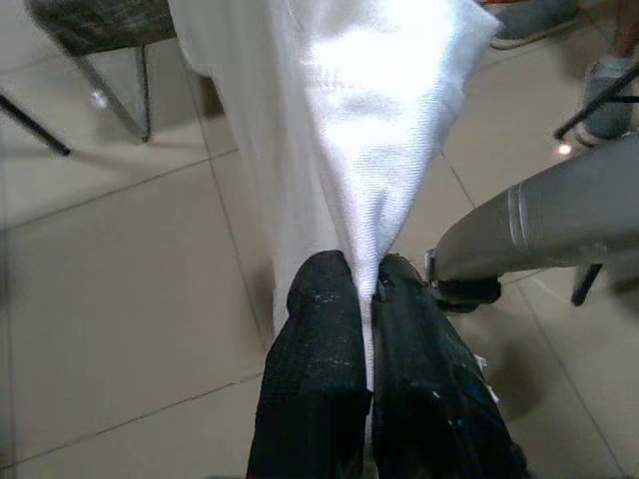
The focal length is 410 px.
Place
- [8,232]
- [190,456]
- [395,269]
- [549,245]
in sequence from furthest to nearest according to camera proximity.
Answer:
[8,232] > [190,456] > [549,245] > [395,269]

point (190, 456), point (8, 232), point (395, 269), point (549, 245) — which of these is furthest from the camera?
point (8, 232)

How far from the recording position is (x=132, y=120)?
1.016 metres

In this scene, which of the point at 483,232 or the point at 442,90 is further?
the point at 483,232

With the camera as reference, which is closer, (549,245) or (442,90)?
(442,90)

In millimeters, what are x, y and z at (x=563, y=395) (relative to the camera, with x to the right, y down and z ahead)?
(497, 332, 845)

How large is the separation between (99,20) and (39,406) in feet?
2.681

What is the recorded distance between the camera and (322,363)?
61 mm

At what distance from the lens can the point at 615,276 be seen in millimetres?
912

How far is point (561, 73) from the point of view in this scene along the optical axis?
3.589 ft

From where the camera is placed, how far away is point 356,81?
9.0 cm

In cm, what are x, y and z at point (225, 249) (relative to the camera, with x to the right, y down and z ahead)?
(-23.8, 3.1, 96.9)

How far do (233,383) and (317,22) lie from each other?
34.34 inches

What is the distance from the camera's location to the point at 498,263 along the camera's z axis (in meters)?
0.448

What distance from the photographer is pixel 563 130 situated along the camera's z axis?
39.05 inches

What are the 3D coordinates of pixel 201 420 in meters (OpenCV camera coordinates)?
(-0.260, 0.386, 0.849)

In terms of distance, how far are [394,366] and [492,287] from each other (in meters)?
0.594

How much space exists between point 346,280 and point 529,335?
3.090 feet

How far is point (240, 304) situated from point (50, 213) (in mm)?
576

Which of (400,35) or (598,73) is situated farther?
(598,73)

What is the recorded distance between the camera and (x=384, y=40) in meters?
0.091

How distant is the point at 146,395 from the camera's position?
87.3 centimetres

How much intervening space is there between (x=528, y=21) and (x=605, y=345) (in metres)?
0.845
